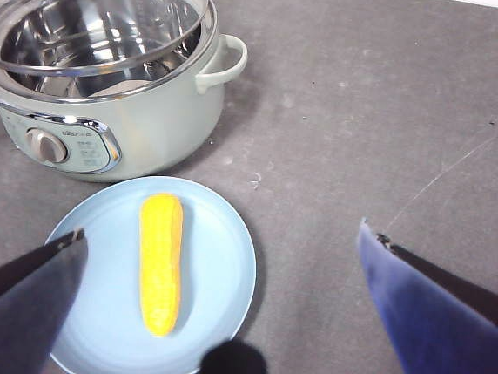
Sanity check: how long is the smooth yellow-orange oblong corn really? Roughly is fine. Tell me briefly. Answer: About 5 inches.
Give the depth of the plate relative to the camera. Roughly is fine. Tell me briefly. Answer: Depth: 13 inches.
